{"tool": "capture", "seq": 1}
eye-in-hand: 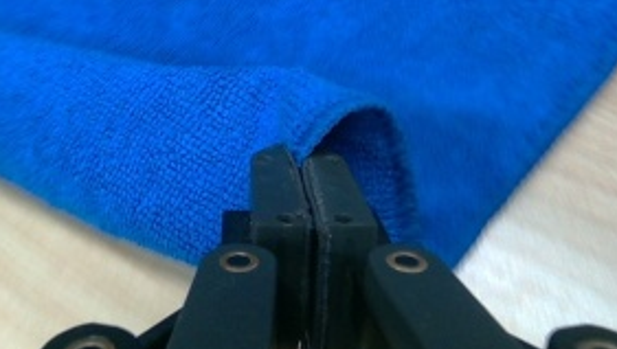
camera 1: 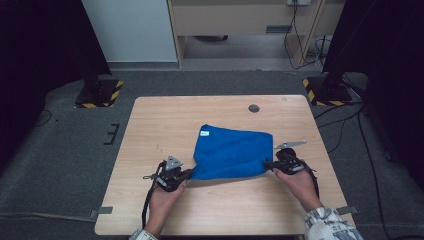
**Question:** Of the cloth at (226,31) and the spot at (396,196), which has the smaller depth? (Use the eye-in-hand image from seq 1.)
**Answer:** The closer one is the spot at (396,196).

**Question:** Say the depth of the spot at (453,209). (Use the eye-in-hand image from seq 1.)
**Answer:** Roughly 11.7cm.

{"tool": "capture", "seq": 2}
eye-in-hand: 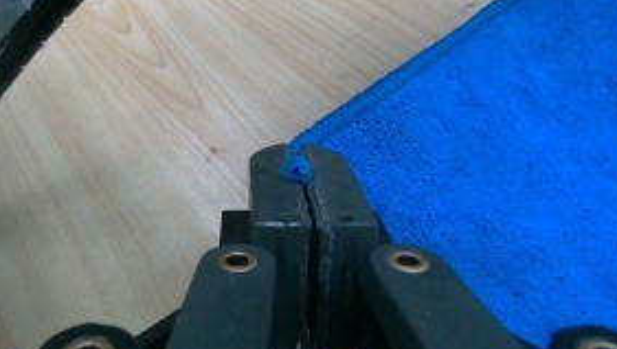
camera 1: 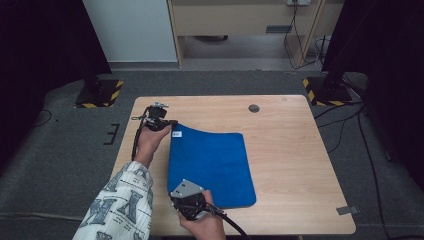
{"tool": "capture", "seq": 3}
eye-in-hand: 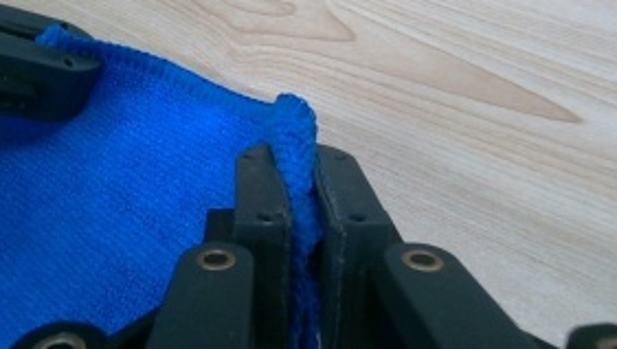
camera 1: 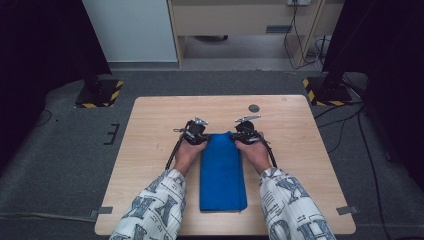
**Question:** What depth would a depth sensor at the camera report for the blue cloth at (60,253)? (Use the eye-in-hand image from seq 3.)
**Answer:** Close to 11.7cm.

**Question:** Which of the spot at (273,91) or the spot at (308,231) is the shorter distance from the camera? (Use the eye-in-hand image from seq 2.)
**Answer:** That would be the spot at (308,231).

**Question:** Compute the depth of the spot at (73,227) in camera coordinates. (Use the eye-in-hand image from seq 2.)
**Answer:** That's 19.2cm.

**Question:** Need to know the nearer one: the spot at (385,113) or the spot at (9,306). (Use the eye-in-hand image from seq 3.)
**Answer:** Going with the spot at (9,306).

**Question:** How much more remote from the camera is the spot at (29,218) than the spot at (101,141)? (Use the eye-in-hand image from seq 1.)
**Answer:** About 2.6cm.

